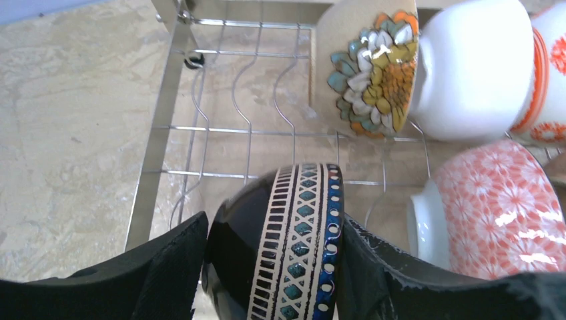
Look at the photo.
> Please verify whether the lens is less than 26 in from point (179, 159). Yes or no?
yes
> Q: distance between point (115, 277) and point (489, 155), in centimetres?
roughly 18.5 cm
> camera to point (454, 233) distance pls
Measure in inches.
roughly 6.0 in
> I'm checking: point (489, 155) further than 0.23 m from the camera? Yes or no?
no
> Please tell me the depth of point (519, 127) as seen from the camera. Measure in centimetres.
roughly 21.2 cm
